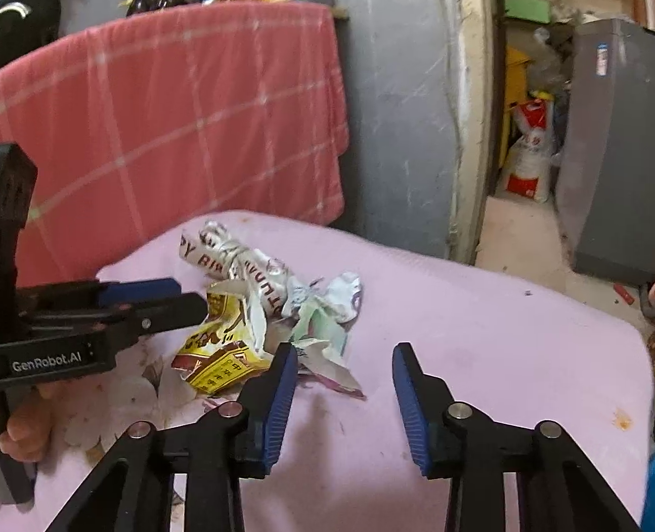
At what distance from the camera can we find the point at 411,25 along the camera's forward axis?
0.410m

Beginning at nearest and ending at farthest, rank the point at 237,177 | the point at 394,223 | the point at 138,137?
the point at 138,137 < the point at 237,177 < the point at 394,223

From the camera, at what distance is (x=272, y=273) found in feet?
0.651

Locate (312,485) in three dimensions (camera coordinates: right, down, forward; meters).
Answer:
(-0.008, 0.097, 0.113)

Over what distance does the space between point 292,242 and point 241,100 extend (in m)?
0.219

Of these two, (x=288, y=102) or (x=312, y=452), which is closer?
(x=312, y=452)

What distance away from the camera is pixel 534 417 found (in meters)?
0.116

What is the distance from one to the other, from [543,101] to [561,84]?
0.133 meters

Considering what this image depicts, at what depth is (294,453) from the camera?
0.418 feet

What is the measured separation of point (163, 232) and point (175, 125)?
0.125 m

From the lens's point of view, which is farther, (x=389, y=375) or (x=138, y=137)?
(x=138, y=137)

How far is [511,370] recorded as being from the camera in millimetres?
141

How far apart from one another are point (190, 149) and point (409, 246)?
54.0 centimetres

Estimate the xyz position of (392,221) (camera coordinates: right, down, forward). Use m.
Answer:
(0.149, -0.102, 0.700)

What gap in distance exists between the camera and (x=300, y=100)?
0.426 meters

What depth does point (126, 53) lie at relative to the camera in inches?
7.74

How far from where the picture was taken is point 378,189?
0.669 meters

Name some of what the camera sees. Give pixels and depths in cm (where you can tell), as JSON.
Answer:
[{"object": "red checked cloth", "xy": [167, 126], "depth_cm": 27.7}, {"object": "black pan", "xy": [5, 28]}, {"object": "cushion", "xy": [495, 338], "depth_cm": 16.1}]
